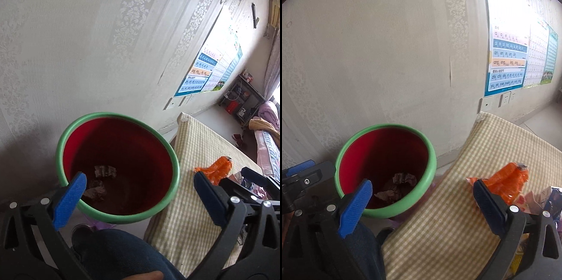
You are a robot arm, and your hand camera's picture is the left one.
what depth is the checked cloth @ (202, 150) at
38.2 centimetres, roughly.

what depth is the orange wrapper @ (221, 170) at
30.1 centimetres, roughly.

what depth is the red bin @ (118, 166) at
44.2 centimetres, roughly.

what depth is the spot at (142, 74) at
39.4 centimetres, roughly.

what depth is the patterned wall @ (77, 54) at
20.8 centimetres, roughly.

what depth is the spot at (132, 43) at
26.7 centimetres, roughly.

